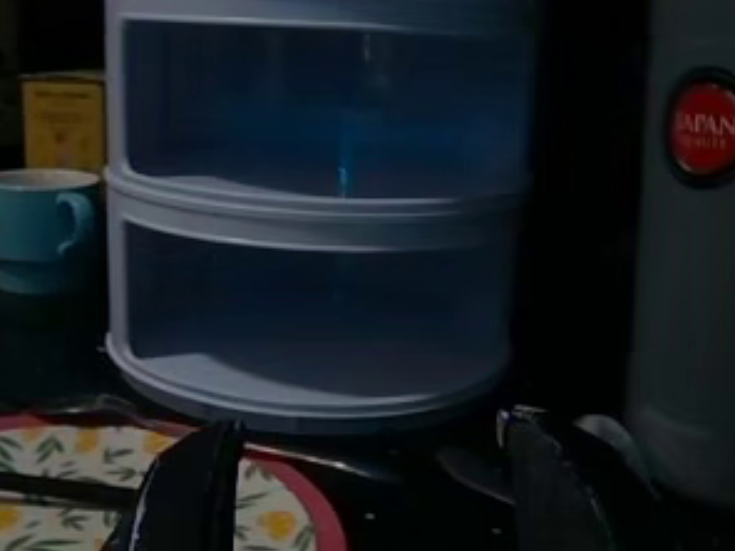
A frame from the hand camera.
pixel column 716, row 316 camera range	0.428 m
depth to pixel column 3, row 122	0.772 m
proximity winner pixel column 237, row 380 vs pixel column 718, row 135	pixel column 718, row 135
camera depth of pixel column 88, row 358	0.587 m
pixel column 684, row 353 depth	0.442 m
